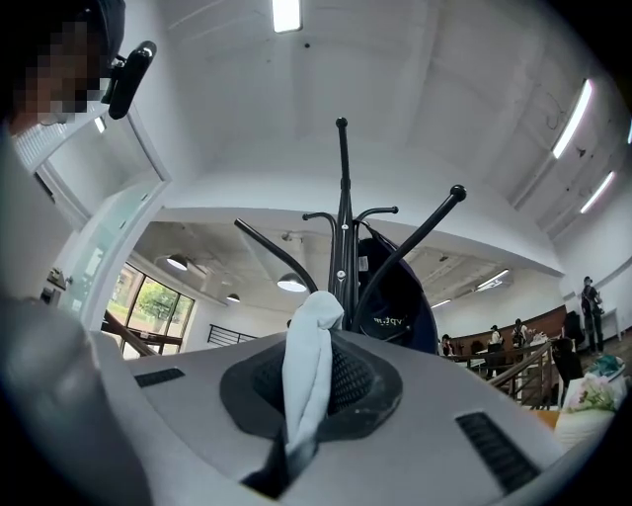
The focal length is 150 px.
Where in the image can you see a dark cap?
(395, 302)

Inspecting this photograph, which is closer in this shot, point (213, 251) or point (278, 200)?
point (278, 200)

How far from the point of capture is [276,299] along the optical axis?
21.862 feet

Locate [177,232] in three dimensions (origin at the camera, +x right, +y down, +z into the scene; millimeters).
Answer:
(-4238, -585, 3614)

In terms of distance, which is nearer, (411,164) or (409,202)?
(409,202)

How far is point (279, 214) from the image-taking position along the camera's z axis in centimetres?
118.3

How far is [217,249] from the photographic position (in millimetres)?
4587

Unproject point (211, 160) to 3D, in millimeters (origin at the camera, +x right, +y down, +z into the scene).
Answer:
(-1513, -1337, 1731)

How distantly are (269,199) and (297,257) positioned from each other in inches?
144.05

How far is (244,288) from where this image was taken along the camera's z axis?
678.2 cm

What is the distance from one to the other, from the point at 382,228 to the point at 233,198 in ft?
4.446

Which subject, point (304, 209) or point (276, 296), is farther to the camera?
point (276, 296)

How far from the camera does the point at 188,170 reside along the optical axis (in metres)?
1.391

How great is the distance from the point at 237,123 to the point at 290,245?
3.252 metres

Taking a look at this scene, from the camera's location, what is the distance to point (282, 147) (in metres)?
1.826

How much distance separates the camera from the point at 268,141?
1.915 meters

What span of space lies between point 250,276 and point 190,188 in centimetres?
524.3

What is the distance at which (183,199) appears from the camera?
4.204 feet
